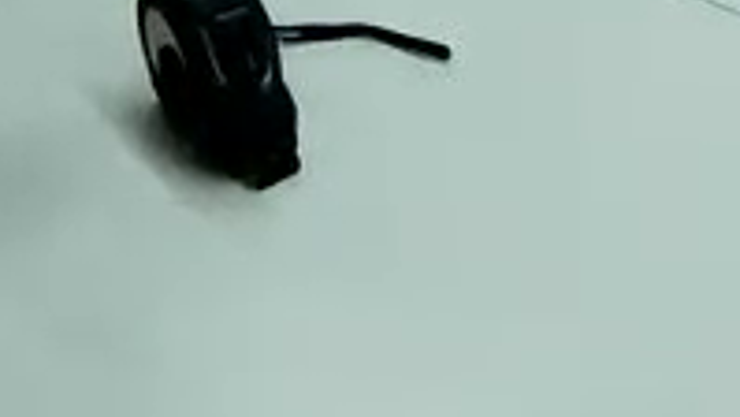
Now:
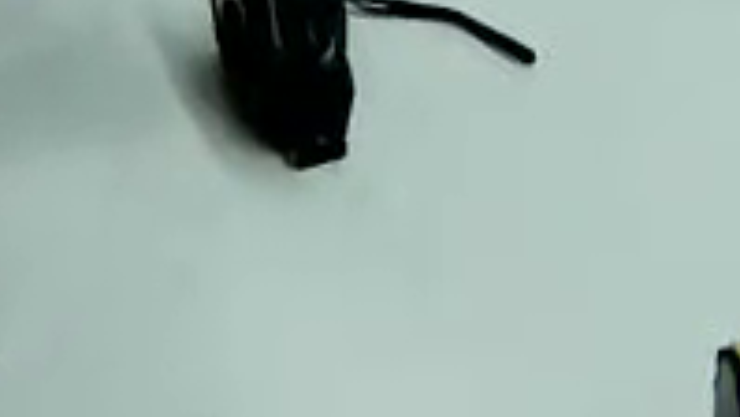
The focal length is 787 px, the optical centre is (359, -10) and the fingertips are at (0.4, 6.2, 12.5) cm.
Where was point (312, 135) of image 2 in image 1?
[265, 155]
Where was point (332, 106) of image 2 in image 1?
[278, 125]
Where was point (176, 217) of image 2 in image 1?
[137, 253]
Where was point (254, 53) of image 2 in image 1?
[197, 90]
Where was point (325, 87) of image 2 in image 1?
[267, 110]
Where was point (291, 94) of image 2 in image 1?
[236, 123]
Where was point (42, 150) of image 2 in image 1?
[8, 213]
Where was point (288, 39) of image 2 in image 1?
[229, 71]
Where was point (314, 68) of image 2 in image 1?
[256, 94]
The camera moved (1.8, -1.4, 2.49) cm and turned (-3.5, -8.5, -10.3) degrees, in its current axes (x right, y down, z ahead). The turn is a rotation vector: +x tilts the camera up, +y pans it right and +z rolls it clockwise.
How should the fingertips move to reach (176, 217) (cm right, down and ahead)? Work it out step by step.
In image 1: (137, 253)
Lens distortion: too large to triangulate
Depth by eye ≈ 30.5 cm
Right of the camera ≈ -7.4 cm
Down from the camera ≈ 9.2 cm
From the fingertips = (right, down, depth) - fingertips = (-7.4, 9.2, 30.5) - (0.4, 6.2, 12.5) = (-7.8, 3.0, 18.0) cm
Between the fingers? no
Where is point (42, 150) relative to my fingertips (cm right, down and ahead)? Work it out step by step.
In image 1: (8, 213)
Lens distortion: too large to triangulate
Depth by eye ≈ 32.9 cm
Right of the camera ≈ -14.3 cm
Down from the camera ≈ 7.2 cm
From the fingertips = (right, down, depth) - fingertips = (-14.3, 7.2, 32.9) - (0.4, 6.2, 12.5) = (-14.7, 1.0, 20.4) cm
Between the fingers? no
